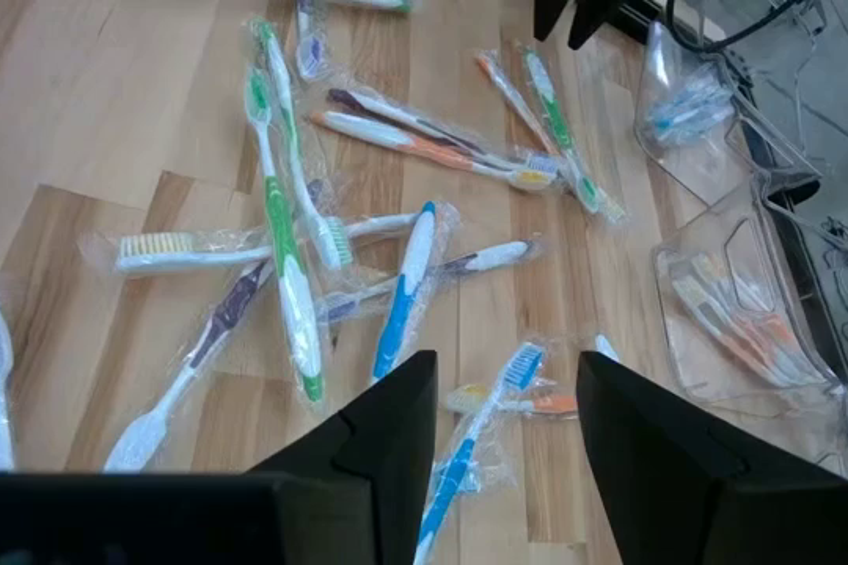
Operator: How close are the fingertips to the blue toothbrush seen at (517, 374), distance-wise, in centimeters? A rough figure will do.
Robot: Approximately 18 cm.
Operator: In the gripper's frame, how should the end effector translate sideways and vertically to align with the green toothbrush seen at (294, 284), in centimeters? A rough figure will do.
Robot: To center the green toothbrush seen at (294, 284) on the tool axis, the gripper moves 9 cm to the left and 3 cm down.
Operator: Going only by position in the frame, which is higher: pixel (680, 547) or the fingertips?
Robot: The fingertips are higher in the frame.
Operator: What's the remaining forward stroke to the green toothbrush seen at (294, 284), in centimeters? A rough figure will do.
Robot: 13 cm along the approach axis.
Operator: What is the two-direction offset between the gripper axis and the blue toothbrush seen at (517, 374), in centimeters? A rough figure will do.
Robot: To line the gripper up with the blue toothbrush seen at (517, 374) in its own frame, it should move 2 cm to the right and 9 cm down.
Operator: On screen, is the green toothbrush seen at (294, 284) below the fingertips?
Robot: No.
